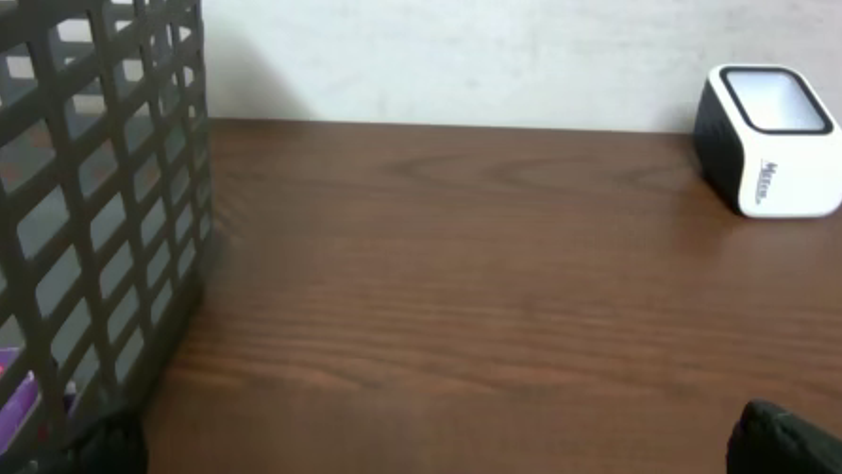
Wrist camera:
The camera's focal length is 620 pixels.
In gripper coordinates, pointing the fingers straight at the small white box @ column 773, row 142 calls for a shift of 0.251 metres right and 0.078 metres down.
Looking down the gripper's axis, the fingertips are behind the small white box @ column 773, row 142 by 0.362 metres.
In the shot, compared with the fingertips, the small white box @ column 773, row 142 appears higher.
